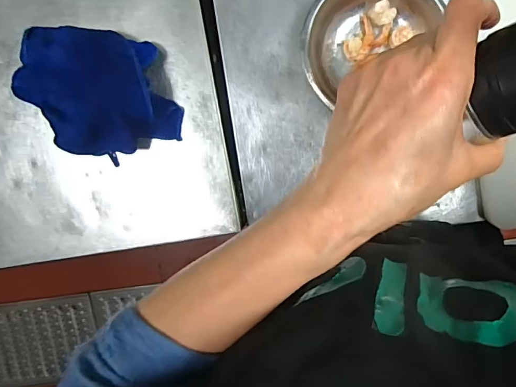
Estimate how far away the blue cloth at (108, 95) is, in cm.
38.6
